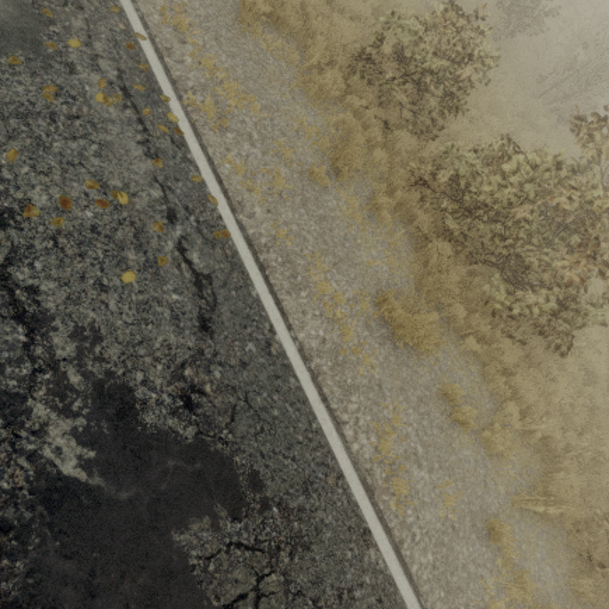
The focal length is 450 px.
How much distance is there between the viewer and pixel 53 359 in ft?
12.5

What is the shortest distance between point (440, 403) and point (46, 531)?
5.17 m

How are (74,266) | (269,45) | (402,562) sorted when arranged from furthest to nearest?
(269,45), (402,562), (74,266)

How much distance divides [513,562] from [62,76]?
8.30m

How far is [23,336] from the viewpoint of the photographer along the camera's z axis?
3.72 metres

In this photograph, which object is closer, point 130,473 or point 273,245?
point 130,473

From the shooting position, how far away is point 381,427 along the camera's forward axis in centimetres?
602

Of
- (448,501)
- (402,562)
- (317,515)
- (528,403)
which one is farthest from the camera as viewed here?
(528,403)

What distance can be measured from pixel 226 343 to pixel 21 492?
7.00ft

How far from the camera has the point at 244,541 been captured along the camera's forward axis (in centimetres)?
431

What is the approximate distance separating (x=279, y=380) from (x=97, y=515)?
7.06ft

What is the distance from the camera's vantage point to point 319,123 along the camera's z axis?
7.44 meters

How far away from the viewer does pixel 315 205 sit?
6.70 meters

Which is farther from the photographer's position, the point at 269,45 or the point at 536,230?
the point at 536,230

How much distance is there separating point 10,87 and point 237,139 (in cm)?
278

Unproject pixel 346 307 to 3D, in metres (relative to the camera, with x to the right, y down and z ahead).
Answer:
(0.59, 0.01, 6.37)

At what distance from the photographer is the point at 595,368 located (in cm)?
951

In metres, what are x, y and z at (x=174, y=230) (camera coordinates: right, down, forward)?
(-1.46, -0.85, 4.92)

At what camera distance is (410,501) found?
5.77 m

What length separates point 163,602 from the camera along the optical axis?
12.3 feet

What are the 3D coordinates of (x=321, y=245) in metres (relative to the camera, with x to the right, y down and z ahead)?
(0.24, -0.88, 6.48)

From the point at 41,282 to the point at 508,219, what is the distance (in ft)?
22.6

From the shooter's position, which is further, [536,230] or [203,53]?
[536,230]
